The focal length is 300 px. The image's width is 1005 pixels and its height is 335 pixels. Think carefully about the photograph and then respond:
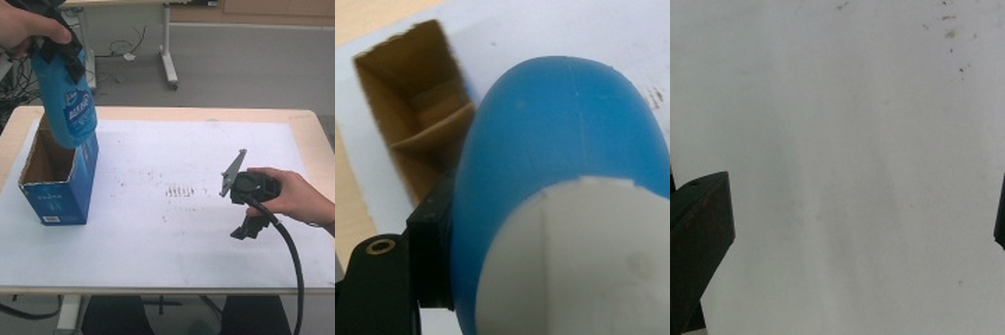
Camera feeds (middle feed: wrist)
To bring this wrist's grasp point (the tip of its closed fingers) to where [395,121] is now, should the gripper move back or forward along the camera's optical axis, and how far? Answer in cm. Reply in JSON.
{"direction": "forward", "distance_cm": 26.0}

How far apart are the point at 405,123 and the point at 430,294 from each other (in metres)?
0.35

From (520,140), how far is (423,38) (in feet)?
1.03

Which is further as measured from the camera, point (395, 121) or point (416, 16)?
point (416, 16)

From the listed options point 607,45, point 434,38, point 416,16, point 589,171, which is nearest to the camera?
point 589,171

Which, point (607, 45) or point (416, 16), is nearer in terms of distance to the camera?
point (607, 45)

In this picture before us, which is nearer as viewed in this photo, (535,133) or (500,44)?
(535,133)

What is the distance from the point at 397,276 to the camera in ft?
0.23

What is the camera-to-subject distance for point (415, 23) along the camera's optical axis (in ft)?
1.60

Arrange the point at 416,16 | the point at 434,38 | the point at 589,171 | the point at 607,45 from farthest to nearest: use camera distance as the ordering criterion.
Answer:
the point at 416,16
the point at 607,45
the point at 434,38
the point at 589,171

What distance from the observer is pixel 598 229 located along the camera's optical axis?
0.200 ft

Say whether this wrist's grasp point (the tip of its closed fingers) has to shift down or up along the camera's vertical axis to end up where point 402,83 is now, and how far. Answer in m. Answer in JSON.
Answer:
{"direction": "up", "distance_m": 0.122}

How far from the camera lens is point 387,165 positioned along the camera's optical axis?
0.49 meters

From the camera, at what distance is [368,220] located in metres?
0.50

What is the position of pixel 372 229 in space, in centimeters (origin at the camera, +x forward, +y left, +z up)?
(50.1, 20.8, -10.0)

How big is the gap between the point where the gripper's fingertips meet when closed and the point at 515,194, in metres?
0.04

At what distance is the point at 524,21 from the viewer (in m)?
0.47

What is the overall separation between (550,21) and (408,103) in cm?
25.2

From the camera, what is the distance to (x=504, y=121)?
89 mm

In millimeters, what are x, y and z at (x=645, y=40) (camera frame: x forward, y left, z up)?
(452, -222, 198)

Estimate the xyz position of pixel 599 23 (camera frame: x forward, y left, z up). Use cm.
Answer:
(45.9, -15.1, 22.5)

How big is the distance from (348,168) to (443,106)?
0.18m

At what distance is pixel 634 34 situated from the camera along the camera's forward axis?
1.489 feet

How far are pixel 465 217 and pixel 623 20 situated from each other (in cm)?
48.5

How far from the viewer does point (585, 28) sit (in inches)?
18.14

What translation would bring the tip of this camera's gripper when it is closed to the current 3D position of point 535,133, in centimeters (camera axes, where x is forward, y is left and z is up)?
(-3.0, 0.9, 1.7)

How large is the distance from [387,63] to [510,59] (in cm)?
18.6
